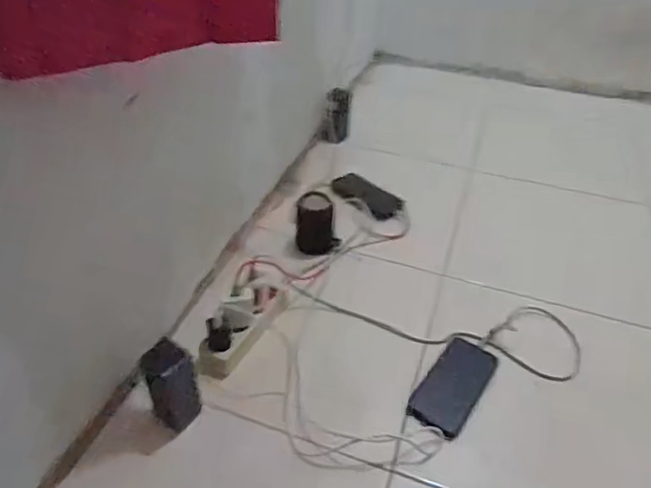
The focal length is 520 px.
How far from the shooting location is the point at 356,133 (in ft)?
4.314

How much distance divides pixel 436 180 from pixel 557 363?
0.512 metres

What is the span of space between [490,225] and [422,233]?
0.488 feet

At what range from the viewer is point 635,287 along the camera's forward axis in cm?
93.2

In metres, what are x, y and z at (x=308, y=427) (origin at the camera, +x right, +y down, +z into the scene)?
(-0.024, 0.255, 0.735)

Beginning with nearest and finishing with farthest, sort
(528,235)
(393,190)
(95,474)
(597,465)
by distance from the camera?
(95,474) → (597,465) → (528,235) → (393,190)

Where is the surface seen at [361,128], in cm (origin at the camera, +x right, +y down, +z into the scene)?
(9.2, -29.5, 132.4)

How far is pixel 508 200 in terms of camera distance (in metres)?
1.152

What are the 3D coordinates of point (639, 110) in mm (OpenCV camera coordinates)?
(897, -383, 1492)

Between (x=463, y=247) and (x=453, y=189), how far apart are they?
0.194 metres

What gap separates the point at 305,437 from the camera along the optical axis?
72.4cm

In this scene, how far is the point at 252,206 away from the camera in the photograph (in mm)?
1045

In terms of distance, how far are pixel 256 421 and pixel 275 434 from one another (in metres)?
0.030

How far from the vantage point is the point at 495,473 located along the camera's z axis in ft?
2.319

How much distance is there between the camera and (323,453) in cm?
71.2

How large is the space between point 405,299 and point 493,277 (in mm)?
183

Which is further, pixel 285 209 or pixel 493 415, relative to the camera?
pixel 285 209

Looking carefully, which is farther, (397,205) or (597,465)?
(397,205)

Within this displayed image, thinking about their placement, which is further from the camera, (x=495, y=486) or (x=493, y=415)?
(x=493, y=415)

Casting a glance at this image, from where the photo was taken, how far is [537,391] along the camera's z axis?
786mm

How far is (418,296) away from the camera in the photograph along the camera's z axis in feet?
3.115

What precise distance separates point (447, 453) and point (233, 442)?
0.287 m

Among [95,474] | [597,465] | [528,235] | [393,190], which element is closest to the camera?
[95,474]
